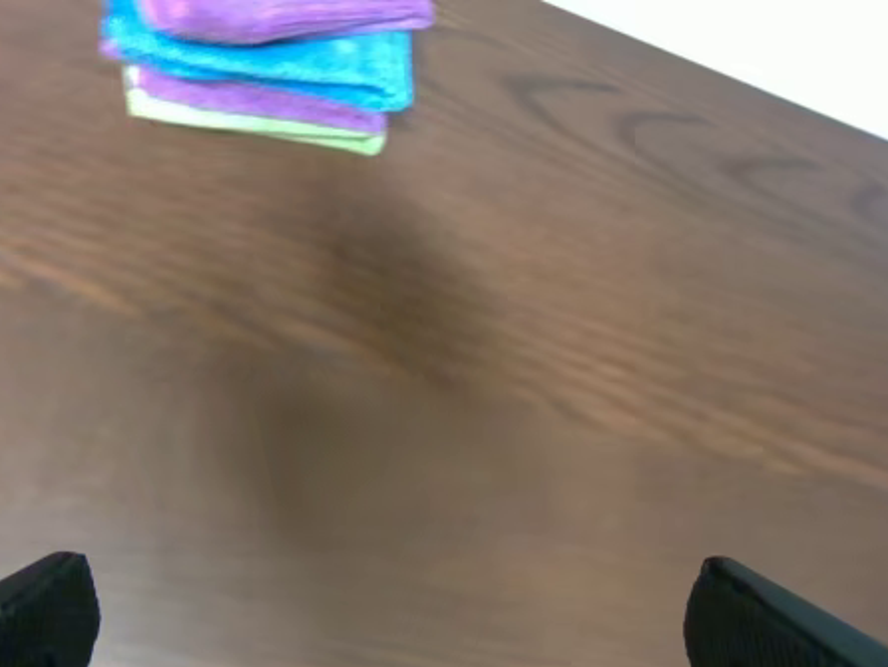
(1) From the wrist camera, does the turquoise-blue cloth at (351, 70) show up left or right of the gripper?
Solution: Left.
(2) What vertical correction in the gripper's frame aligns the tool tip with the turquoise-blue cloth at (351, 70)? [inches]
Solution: Up 2.3 in.
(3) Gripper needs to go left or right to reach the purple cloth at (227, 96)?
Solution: Left.
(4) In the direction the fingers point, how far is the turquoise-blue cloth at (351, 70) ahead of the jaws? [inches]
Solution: Around 12.2 in.
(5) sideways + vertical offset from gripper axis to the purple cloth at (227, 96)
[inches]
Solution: Left 3.5 in and up 1.8 in.
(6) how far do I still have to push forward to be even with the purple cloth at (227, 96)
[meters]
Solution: Around 0.321 m.
